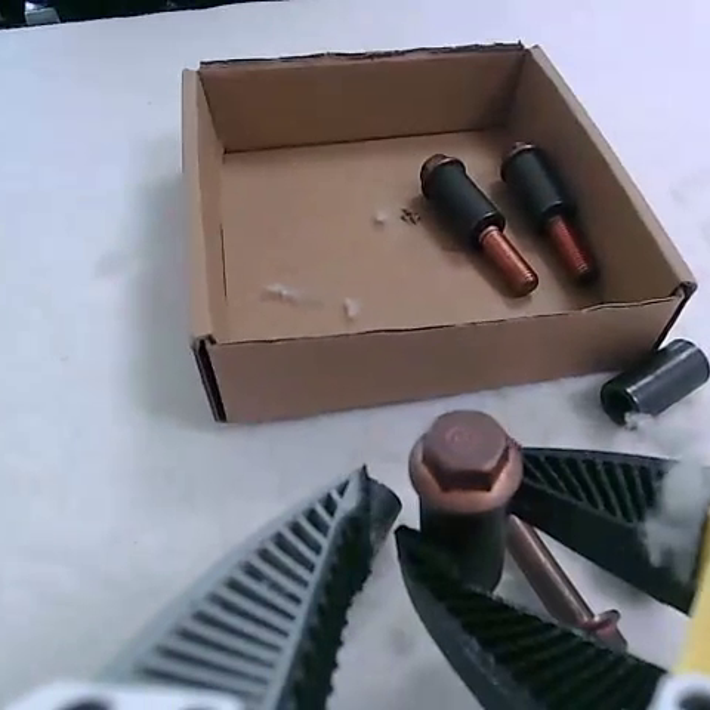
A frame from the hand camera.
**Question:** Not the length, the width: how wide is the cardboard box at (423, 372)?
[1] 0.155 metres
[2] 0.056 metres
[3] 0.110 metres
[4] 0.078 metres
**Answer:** [1] 0.155 metres

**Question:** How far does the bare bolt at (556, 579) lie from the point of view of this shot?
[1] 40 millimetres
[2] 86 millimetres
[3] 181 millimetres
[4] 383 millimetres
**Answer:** [3] 181 millimetres

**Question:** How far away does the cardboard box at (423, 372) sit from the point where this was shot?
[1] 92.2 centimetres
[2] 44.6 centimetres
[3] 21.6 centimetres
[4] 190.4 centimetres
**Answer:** [3] 21.6 centimetres

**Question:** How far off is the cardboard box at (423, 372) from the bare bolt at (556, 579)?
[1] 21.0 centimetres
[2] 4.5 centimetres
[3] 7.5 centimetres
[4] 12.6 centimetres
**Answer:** [3] 7.5 centimetres

